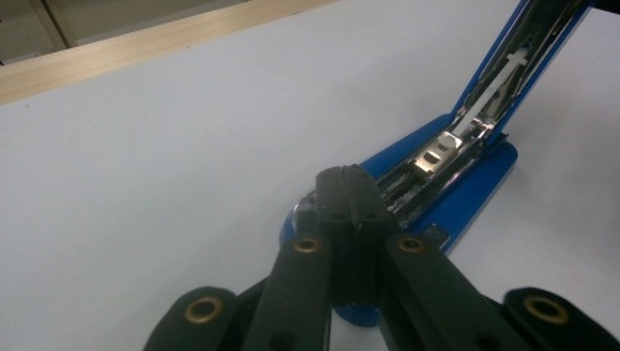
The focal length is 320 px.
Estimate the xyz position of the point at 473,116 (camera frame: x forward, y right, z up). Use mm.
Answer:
(153, 79, 29)

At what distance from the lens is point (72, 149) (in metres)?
0.169

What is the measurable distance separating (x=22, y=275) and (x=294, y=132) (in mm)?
138

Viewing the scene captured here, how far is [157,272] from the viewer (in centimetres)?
12.7

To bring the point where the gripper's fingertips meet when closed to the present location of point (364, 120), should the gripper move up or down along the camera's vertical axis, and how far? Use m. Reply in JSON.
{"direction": "up", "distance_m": 0.042}

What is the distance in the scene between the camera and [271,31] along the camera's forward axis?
10.85 inches

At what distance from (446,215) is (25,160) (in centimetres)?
20.9

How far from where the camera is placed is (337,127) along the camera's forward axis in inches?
7.58

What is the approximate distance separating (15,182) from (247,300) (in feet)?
0.521

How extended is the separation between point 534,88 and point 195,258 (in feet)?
0.849

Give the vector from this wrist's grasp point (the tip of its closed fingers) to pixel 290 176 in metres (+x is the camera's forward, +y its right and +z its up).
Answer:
(0.051, -0.020, 0.007)

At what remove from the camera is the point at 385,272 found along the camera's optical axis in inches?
2.91

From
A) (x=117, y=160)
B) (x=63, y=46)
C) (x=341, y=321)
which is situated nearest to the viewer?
(x=341, y=321)

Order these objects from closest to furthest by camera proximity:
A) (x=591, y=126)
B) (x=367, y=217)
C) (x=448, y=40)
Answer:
(x=367, y=217), (x=591, y=126), (x=448, y=40)

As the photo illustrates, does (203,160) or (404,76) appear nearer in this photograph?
(203,160)

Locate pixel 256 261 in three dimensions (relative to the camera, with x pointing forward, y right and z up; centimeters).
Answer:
(13.2, -2.2, -3.5)

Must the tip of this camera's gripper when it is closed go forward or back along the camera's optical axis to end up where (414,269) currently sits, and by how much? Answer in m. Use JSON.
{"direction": "back", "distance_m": 0.049}

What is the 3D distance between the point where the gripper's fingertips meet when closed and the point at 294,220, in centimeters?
1.7

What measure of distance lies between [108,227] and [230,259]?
0.188 ft

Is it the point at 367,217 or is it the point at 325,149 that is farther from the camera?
the point at 325,149

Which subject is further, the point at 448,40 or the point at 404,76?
the point at 448,40

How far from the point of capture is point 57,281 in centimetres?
12.2

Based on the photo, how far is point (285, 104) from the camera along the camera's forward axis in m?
0.205

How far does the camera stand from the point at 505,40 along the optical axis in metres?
0.140

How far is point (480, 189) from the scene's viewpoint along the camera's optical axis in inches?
6.00

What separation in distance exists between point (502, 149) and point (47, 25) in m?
1.373

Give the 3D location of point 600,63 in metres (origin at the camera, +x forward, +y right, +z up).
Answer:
(0.267, 0.245, 0.095)
